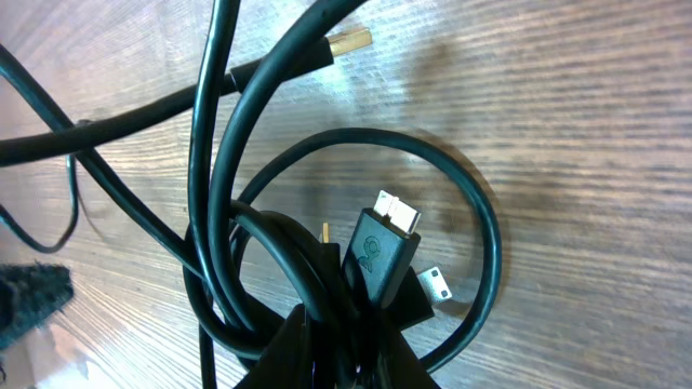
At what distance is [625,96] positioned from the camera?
0.295 ft

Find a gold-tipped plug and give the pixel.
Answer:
(348, 43)

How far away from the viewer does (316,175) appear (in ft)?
0.508

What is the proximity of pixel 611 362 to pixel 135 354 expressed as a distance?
36.6 cm

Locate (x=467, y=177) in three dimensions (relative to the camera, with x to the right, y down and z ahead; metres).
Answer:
(0.041, -0.005, 0.114)

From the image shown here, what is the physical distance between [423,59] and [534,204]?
59 mm

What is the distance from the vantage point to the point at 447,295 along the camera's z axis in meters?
0.127

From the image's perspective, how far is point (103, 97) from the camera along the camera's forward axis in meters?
0.262

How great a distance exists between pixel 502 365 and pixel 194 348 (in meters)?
0.217

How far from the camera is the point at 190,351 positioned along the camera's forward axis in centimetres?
25.7

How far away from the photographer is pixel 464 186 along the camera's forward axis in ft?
0.377

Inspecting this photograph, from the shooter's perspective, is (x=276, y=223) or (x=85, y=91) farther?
(x=85, y=91)

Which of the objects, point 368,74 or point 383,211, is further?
point 368,74

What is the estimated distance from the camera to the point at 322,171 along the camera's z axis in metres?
0.152

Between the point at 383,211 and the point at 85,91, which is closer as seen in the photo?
the point at 383,211

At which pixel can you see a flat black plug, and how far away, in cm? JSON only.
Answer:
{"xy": [378, 247], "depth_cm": 9.9}

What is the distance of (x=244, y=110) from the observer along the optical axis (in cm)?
8.2

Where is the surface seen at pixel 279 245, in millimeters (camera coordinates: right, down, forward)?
(-16, 14, 91)

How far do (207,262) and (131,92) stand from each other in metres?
0.192
